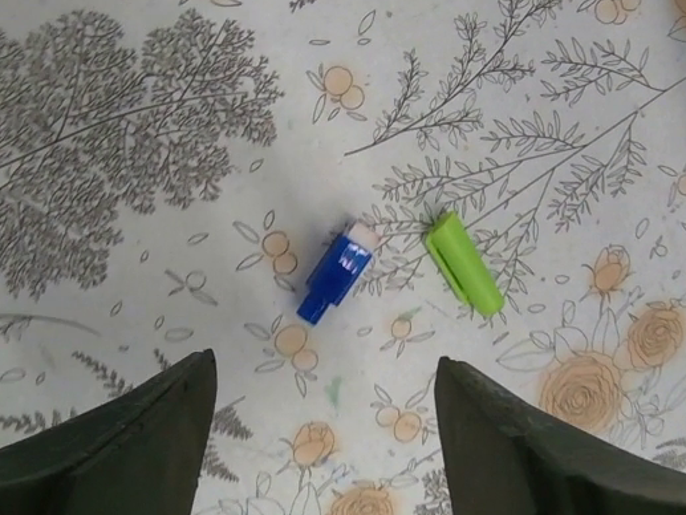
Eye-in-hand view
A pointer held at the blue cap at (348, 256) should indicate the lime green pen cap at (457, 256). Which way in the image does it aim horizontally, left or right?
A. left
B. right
B. right
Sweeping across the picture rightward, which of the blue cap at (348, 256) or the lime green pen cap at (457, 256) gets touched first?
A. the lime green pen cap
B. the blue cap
B. the blue cap
